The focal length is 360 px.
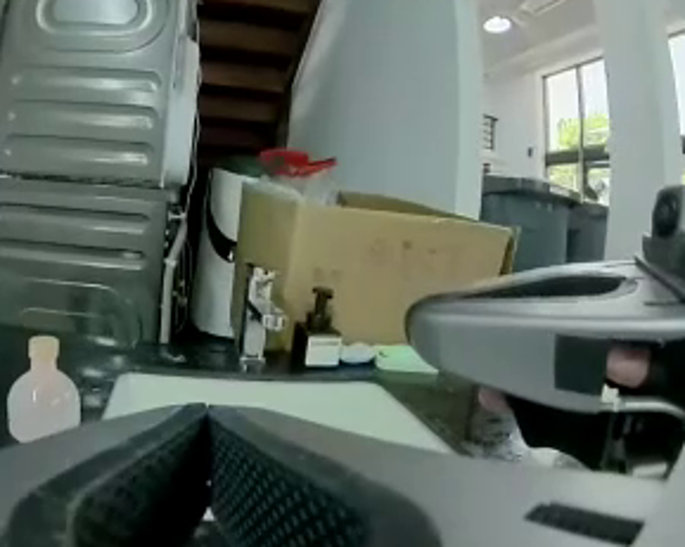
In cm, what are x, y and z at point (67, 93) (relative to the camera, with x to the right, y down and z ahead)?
(-62.8, -43.6, 61.1)

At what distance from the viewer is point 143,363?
19.76 inches

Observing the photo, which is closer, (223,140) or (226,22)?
(226,22)

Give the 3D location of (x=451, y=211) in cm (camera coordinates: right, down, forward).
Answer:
(32.0, -17.3, 108.1)

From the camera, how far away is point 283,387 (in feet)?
1.904

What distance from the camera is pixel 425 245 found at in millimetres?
749

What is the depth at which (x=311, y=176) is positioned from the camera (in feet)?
2.969

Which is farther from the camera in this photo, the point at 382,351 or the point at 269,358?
the point at 382,351

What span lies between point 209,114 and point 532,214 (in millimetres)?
1943

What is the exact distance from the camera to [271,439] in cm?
9.2

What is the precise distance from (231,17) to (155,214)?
1574 mm

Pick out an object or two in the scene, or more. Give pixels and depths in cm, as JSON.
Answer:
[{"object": "bottle", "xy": [46, 396], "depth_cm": 26.5}]

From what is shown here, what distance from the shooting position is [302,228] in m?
0.651

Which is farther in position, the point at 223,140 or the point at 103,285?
the point at 223,140

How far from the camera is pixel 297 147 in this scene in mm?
2371

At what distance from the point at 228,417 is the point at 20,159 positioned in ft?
3.022

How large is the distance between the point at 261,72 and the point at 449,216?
5.423 ft

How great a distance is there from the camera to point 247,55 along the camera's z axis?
1861 millimetres
